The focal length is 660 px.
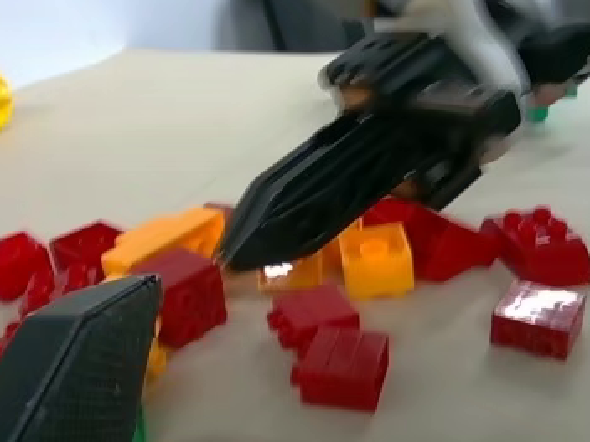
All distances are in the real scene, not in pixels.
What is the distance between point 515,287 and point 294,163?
0.124 metres

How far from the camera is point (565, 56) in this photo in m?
0.227

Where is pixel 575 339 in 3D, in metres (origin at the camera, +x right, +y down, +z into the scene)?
(0.118, 0.049, 0.267)

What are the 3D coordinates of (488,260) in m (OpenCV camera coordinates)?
(0.095, 0.019, 0.319)

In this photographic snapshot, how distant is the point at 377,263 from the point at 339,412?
0.078 metres

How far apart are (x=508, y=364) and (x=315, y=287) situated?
0.090 meters

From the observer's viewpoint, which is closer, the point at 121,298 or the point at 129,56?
the point at 121,298

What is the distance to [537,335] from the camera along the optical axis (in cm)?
25.5

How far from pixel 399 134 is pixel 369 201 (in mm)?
24

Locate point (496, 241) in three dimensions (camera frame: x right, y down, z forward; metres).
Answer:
(0.100, 0.010, 0.323)

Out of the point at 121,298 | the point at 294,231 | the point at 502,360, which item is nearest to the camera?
the point at 121,298

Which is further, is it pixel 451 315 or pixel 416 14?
pixel 451 315

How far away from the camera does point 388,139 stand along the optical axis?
219mm

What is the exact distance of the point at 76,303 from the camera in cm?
8.4

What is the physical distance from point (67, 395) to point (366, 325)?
0.776ft

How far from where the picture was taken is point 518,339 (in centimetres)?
26.1

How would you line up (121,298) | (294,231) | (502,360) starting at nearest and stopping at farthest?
(121,298) < (294,231) < (502,360)

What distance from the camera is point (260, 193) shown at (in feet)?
0.692

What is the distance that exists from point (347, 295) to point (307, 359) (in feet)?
0.215

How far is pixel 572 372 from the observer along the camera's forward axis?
10.15 inches

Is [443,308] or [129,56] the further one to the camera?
[129,56]

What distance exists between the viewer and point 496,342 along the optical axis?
0.268 meters

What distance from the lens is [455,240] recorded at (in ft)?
1.030
